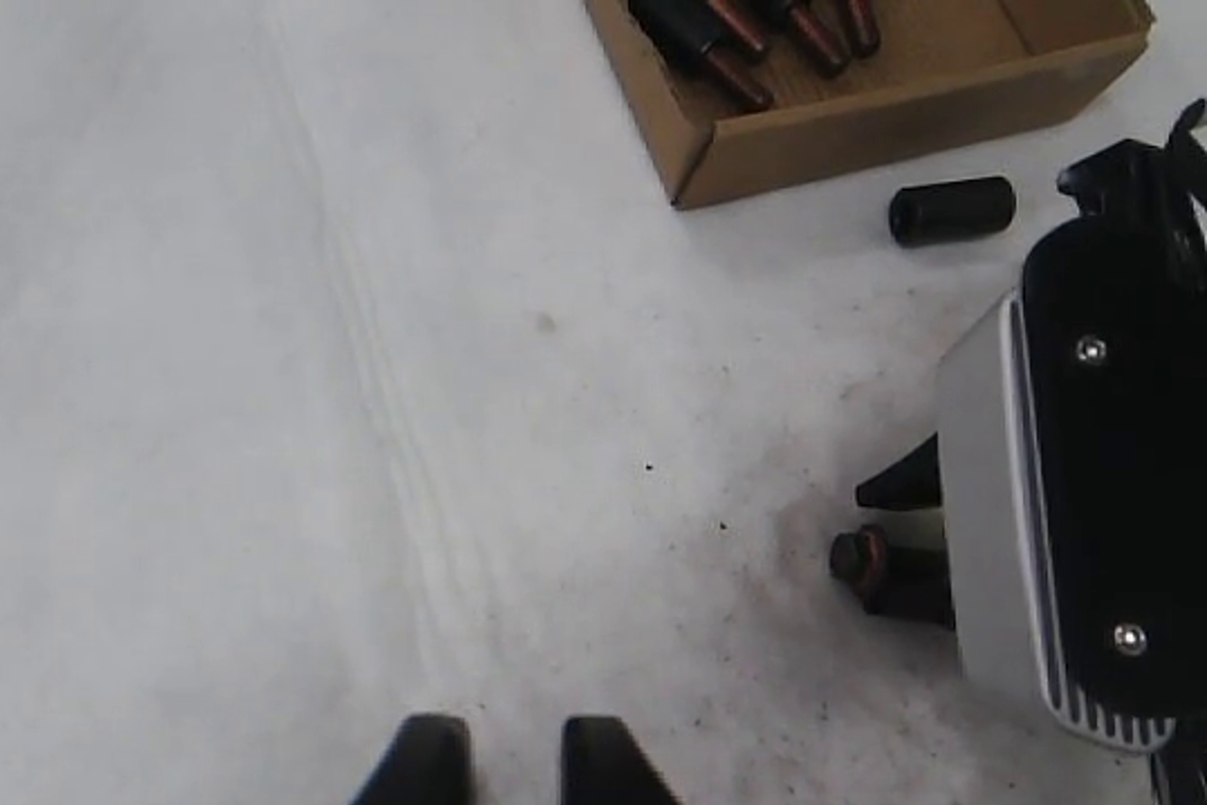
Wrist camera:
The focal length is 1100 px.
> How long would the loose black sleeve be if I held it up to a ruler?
0.038m
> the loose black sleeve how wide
0.019m
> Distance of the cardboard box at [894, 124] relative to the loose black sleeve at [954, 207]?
0.032m
